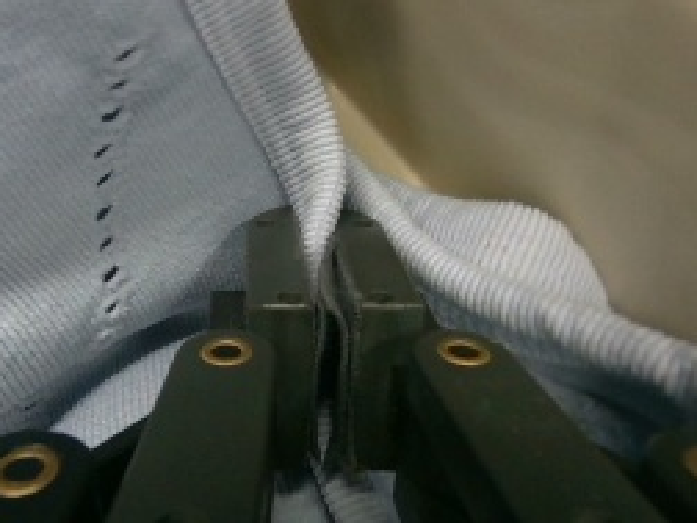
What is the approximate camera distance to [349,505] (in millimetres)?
88

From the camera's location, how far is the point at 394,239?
10.4 centimetres

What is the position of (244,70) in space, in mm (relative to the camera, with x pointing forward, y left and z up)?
(100, 18, 32)

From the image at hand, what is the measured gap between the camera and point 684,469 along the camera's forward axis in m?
0.065

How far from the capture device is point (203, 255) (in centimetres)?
10.3

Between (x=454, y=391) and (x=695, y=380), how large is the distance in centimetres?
4.3

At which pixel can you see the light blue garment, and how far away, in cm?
(95, 145), 10.0 cm

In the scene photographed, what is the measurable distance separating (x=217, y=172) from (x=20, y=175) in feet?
0.110

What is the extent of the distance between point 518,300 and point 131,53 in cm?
7.5

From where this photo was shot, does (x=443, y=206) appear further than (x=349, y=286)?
Yes

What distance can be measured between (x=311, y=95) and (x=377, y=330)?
0.043 m

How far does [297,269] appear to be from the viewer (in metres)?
0.089

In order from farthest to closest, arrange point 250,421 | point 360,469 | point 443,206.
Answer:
point 443,206 → point 360,469 → point 250,421

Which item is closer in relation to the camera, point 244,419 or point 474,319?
point 244,419

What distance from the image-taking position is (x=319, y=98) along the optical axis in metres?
0.101

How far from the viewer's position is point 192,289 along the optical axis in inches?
4.05

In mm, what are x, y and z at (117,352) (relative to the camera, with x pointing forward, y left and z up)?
(99, 40, -16)

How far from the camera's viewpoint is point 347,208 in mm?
108
